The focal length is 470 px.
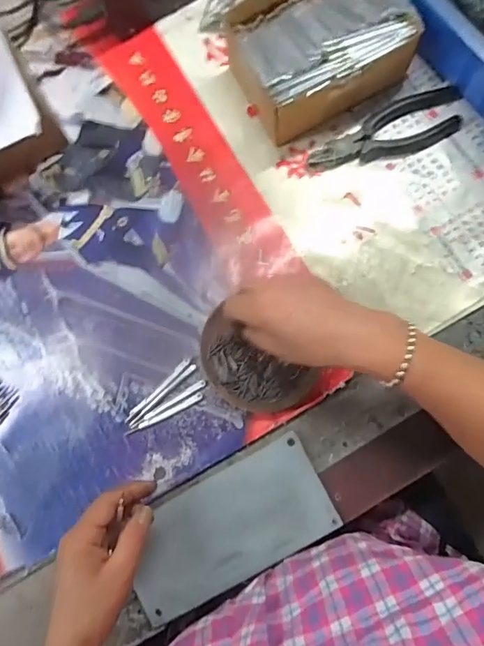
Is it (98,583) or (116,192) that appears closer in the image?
(98,583)

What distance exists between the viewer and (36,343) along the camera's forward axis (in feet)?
1.61

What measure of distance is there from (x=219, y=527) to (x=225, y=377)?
139 mm

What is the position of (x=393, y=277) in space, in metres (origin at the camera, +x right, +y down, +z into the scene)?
(0.152, -0.046, 0.472)

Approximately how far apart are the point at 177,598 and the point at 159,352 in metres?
0.23

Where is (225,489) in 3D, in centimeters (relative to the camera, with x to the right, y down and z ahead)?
(-1.6, 15.9, 45.0)

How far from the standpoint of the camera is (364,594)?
30.7 centimetres

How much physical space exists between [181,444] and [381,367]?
0.21 meters

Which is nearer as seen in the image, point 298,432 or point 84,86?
point 298,432

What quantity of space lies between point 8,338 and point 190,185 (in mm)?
250

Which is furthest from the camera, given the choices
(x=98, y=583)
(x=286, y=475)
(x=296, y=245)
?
(x=296, y=245)

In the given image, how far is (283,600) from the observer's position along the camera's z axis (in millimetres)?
336

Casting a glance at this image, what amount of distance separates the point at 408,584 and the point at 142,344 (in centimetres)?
31.2

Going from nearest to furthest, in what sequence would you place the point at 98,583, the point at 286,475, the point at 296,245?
the point at 98,583 < the point at 286,475 < the point at 296,245

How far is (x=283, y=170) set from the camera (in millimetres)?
503

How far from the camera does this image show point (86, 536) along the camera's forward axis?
0.37 meters

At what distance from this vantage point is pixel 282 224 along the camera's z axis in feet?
1.62

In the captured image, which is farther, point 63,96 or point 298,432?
point 63,96

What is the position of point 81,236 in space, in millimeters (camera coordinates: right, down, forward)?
(-173, -93, 509)

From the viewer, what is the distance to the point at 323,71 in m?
0.44

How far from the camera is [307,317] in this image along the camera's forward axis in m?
0.37

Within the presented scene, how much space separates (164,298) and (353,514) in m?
0.28

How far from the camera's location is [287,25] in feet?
1.53
